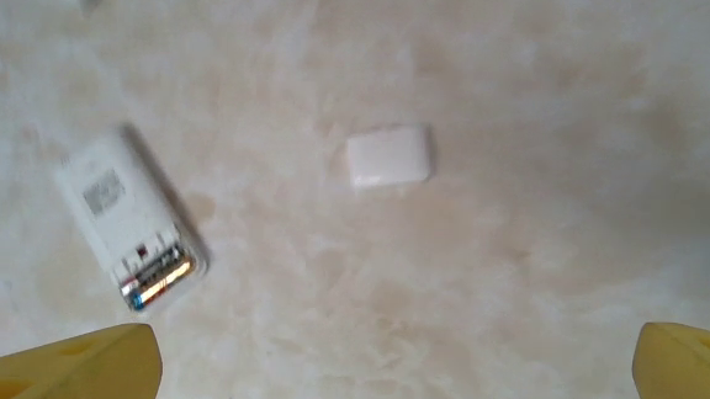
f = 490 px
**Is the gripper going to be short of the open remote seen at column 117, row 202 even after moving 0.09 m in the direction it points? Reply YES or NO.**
YES

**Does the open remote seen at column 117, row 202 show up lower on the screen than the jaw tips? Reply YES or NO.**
NO

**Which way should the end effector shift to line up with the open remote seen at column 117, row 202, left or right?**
Left

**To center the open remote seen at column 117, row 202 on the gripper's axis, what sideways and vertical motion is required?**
0.180 m left / 0.086 m down

